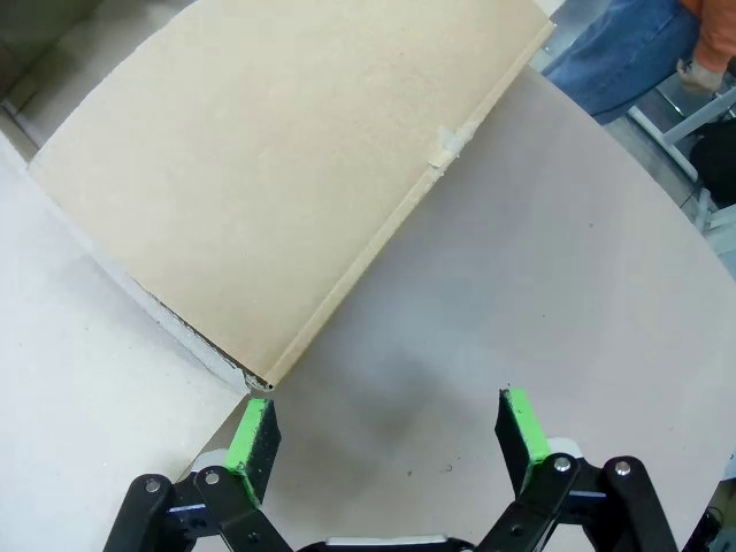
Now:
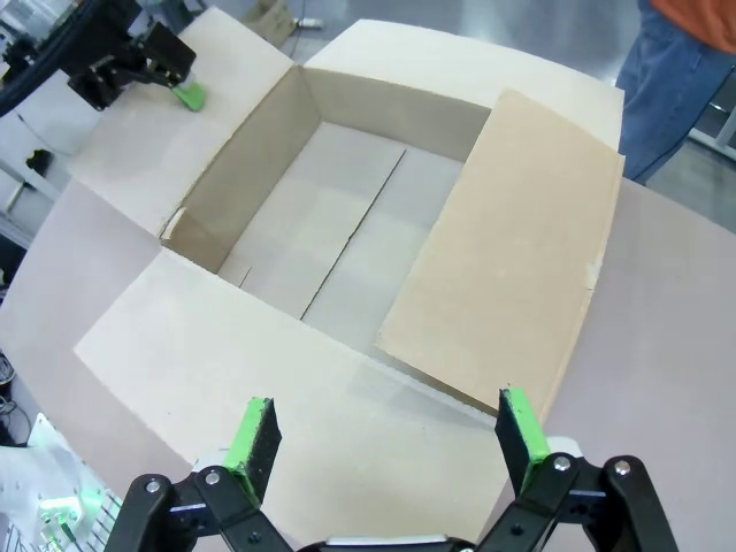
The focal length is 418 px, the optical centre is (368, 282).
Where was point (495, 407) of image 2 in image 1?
[190, 323]
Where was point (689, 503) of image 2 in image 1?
hidden
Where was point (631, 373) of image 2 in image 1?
[488, 332]
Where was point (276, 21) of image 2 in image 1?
out of view
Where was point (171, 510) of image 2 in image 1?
on the gripper
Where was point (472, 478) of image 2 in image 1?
[138, 436]
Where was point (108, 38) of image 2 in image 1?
out of view
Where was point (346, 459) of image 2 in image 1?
out of view
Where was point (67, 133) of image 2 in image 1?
out of view
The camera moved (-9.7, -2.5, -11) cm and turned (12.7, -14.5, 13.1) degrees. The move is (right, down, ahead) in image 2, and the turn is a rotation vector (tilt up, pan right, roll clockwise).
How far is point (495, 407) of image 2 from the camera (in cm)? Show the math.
Same point in image 1: (190, 323)
Lens distortion: too large to triangulate
Depth by eye ≈ 24.5 cm
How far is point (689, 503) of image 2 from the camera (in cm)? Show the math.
Same point in image 1: hidden, so can't triangulate
Depth by eye ≈ 27.4 cm
